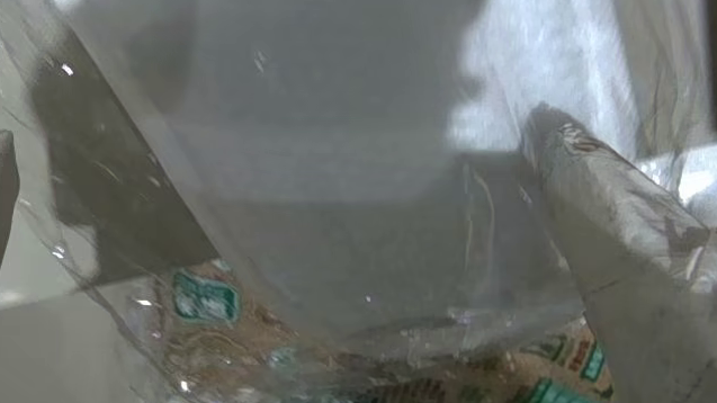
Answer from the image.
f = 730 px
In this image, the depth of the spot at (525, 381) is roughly 36 centimetres.
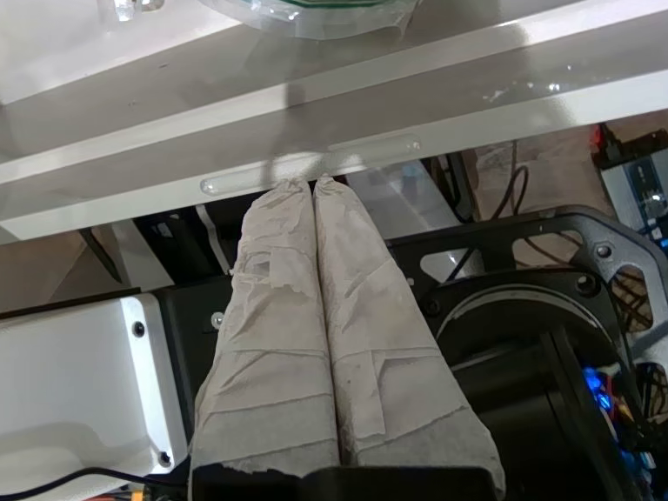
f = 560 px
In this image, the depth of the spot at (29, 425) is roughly 32 centimetres.
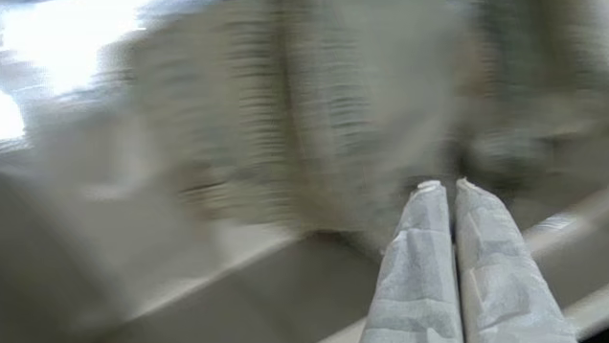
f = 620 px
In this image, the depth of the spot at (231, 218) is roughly 44 centimetres.
